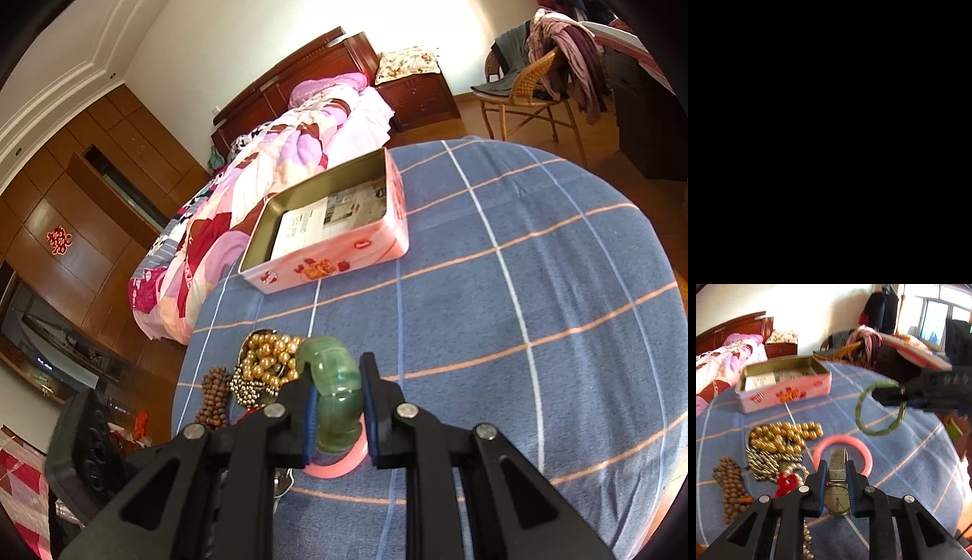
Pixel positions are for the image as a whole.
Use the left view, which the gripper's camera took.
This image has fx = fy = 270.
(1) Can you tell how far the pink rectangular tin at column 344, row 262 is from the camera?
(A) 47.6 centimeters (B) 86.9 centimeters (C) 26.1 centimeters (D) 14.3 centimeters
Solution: C
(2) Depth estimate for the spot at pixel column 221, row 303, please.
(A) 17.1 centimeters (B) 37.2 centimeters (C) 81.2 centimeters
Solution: B
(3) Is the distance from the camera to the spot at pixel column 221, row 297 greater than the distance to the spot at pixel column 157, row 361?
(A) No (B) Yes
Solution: A
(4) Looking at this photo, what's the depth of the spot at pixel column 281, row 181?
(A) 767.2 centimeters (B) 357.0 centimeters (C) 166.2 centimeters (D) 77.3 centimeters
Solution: D
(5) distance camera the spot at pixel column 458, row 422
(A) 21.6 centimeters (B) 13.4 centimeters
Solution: B
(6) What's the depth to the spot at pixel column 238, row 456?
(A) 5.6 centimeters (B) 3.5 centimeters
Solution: A
